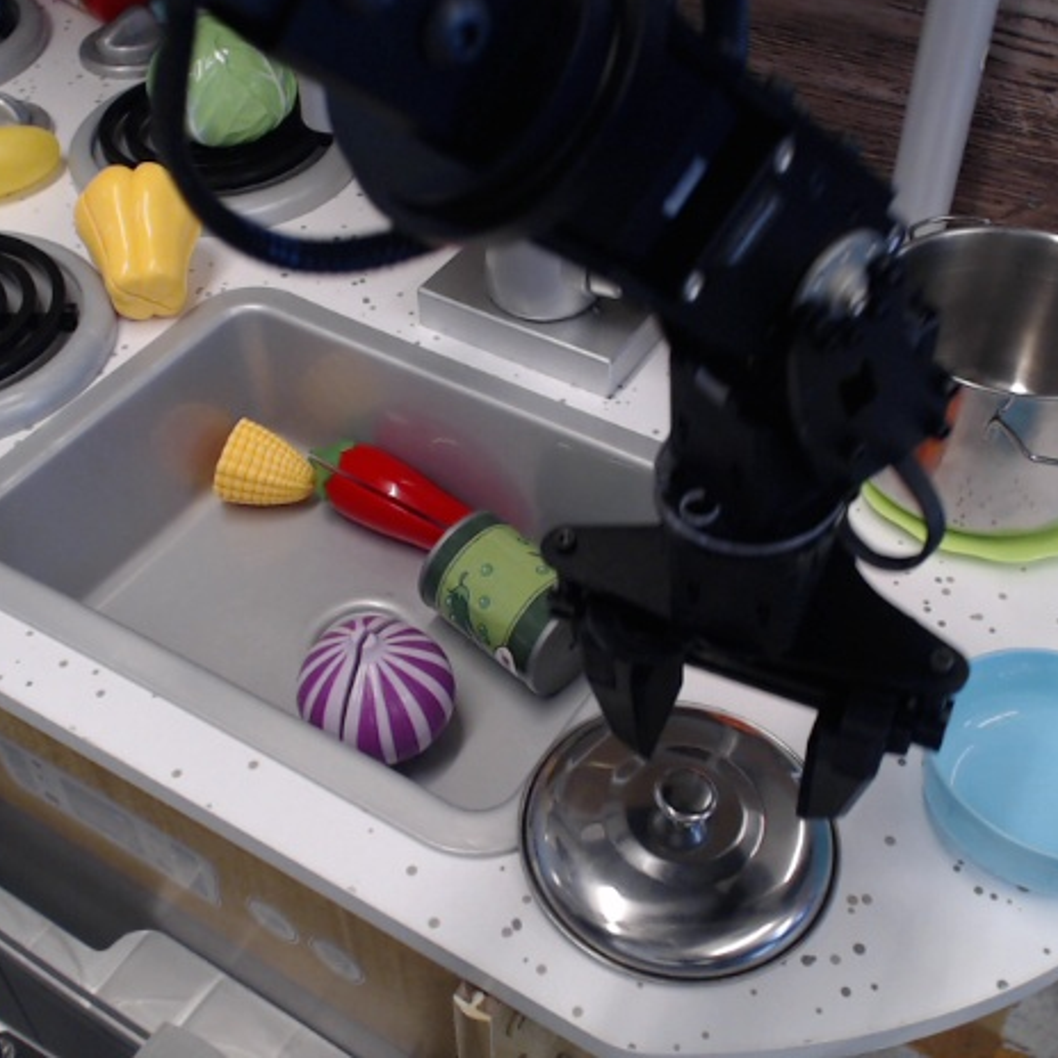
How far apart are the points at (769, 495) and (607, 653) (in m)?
0.085
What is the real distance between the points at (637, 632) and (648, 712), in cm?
4.0
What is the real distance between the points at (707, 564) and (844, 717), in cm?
5.3
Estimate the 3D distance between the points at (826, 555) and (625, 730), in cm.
8.0
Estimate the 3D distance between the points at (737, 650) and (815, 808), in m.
0.063
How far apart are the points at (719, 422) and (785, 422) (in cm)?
1.5
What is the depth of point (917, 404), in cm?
26.5
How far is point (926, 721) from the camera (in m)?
0.318
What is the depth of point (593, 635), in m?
0.337
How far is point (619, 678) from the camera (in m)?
0.344
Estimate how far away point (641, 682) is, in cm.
35.5
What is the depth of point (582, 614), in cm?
34.8
